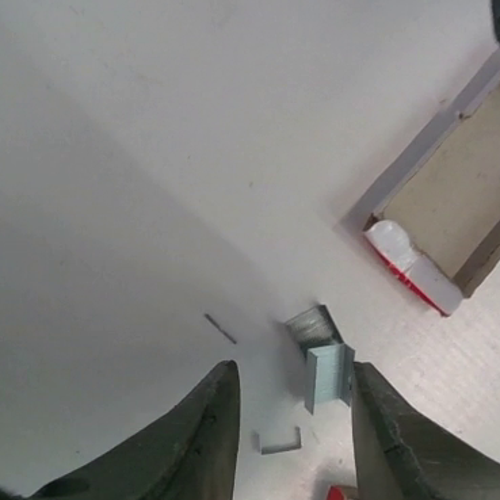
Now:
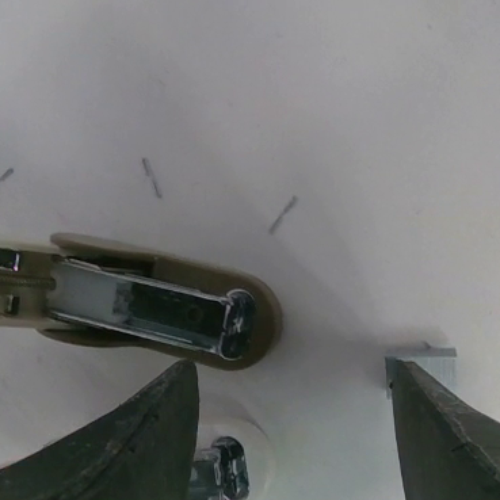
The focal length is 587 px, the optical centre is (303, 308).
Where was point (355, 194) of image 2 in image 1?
out of view
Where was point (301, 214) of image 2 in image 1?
out of view
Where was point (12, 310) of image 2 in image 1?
out of view
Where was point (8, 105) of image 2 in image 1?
out of view
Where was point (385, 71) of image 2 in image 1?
[8, 129]
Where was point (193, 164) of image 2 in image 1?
out of view
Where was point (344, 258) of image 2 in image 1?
out of view
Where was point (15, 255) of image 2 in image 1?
out of view
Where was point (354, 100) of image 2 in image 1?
out of view
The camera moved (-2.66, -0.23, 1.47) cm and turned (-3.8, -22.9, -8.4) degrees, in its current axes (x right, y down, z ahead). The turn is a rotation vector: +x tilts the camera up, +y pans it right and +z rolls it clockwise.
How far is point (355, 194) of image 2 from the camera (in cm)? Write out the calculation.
Same point in image 1: out of view, so can't triangulate
Depth by eye ≈ 16.0 cm
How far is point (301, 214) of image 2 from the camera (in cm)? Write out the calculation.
Same point in image 1: out of view, so can't triangulate
Depth by eye ≈ 16.3 cm
